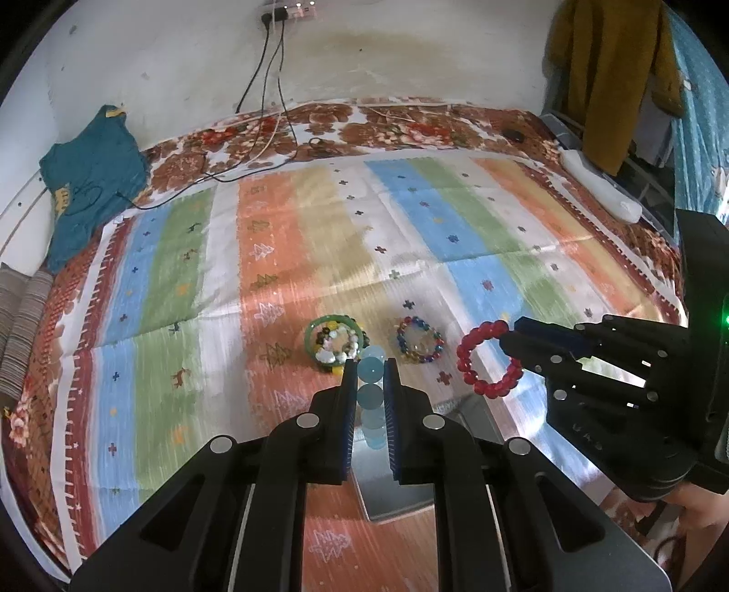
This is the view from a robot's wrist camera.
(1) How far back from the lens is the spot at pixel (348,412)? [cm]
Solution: approx. 8.4 cm
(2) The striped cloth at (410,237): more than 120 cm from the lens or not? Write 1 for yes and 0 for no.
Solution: 0
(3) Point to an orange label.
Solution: no orange label visible
